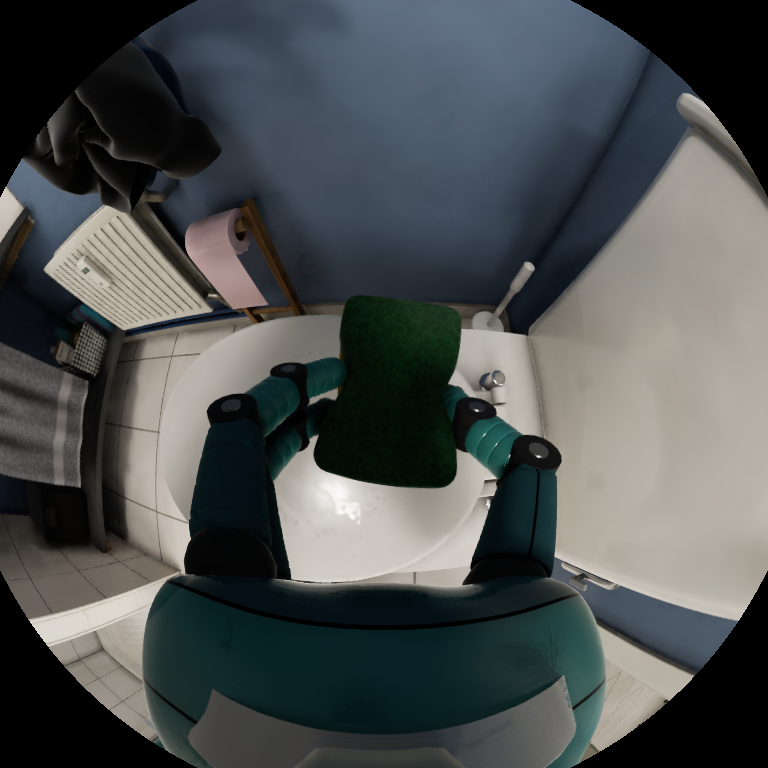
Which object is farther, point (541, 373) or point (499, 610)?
point (541, 373)

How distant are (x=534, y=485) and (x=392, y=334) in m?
0.094

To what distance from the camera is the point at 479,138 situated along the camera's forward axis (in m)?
0.256

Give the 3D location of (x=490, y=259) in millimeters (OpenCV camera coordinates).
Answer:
(262, -306, 544)

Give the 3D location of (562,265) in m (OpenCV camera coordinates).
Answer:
(0.391, -0.259, 0.426)

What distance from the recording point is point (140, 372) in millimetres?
752

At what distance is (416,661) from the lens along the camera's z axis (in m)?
0.016

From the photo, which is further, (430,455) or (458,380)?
(458,380)

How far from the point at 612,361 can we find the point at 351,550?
340 mm

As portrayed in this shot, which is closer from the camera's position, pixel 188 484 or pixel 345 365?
pixel 345 365

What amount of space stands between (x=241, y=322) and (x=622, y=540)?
103.9cm

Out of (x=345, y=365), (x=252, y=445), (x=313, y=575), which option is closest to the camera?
(x=252, y=445)

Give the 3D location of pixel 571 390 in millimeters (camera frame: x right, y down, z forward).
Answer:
(228, 8, 255)

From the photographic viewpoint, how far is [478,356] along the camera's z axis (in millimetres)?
352

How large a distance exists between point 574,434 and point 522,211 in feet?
1.446

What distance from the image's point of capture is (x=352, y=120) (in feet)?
0.782

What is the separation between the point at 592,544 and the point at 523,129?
58.2 cm

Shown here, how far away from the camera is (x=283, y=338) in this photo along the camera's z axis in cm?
31.5

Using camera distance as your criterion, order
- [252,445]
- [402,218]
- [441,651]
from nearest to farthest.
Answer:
1. [441,651]
2. [252,445]
3. [402,218]

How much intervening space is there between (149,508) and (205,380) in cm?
84.6

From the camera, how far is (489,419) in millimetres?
97

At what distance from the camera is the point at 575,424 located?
0.245m

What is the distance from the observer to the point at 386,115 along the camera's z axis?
23.2cm
